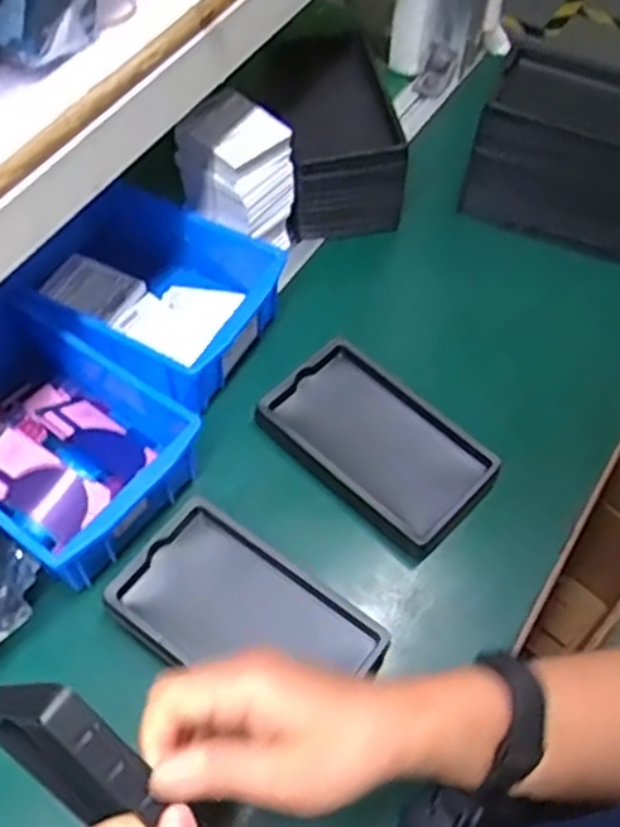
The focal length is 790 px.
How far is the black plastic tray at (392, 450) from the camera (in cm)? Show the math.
Edge pixels: (295, 371), (465, 517)
True size ≈ 16.3 cm
Size in pixels = √((465 - 295)² + (517 - 371)²) = 224 px
Distance = focal length × true size / size in pixels = 790 × 16.3 / 224 = 57.5 cm
